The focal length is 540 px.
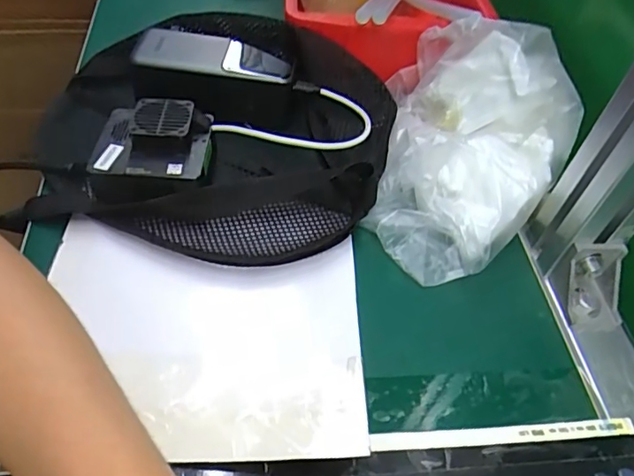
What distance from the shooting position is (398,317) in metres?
0.357

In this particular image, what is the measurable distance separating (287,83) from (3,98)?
60.9 cm

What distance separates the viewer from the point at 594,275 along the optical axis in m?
0.357

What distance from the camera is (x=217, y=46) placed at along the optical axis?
1.411ft

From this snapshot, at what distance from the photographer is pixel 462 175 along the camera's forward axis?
1.203ft

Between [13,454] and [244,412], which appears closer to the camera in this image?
[13,454]

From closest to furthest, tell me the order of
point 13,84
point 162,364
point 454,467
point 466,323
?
point 454,467 < point 162,364 < point 466,323 < point 13,84

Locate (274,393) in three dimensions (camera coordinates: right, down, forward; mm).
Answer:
(-24, 86, 295)

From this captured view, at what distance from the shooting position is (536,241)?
382mm

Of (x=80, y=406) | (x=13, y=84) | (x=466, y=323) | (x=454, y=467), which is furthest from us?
(x=13, y=84)

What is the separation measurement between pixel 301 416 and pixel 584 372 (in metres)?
0.177

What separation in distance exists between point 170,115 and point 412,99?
0.194 m

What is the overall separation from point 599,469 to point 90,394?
262mm

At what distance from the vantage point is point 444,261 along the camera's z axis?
364 mm

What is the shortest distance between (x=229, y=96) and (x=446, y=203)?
19.1 cm

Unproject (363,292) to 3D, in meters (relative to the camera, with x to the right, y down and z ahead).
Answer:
(0.032, 0.038, 0.372)

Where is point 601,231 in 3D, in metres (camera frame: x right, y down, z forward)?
(0.175, -0.004, 0.336)

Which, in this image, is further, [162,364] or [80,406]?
[162,364]

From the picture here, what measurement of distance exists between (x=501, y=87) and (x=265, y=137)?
0.570 feet

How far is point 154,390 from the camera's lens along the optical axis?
0.294 metres

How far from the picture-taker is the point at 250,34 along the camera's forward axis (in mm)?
449

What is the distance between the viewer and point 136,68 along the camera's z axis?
417 mm

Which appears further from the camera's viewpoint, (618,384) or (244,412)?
(618,384)
